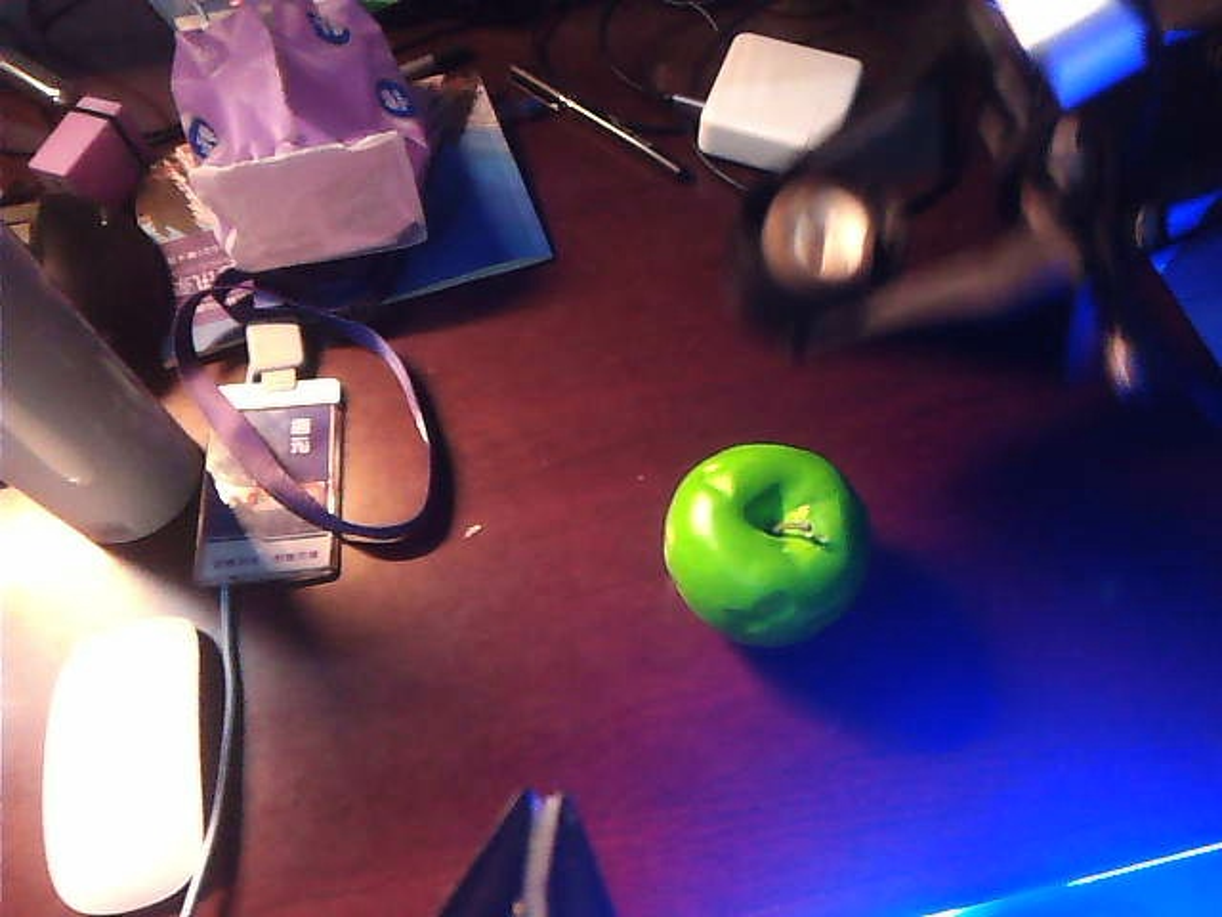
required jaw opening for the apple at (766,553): 8cm
